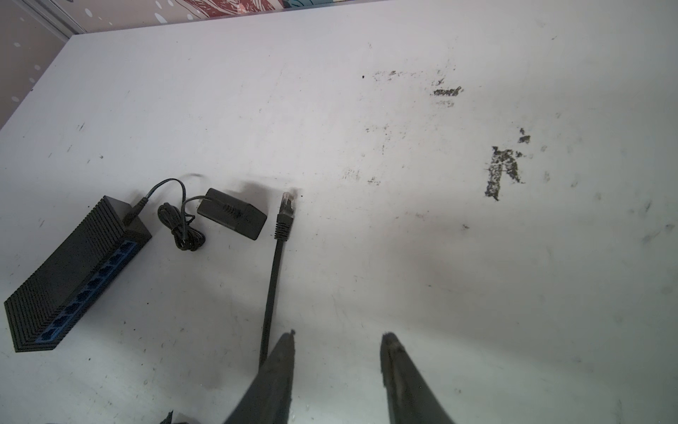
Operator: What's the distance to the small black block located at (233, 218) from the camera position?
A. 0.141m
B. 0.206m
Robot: B
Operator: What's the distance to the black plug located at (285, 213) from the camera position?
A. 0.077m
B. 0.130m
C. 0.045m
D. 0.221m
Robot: D
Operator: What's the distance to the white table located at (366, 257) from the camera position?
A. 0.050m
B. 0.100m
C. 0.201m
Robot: C
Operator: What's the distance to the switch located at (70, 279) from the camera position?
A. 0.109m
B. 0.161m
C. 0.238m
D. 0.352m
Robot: C
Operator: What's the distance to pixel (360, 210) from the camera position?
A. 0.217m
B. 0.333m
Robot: A
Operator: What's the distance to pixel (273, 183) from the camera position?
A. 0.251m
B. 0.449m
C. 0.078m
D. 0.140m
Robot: A
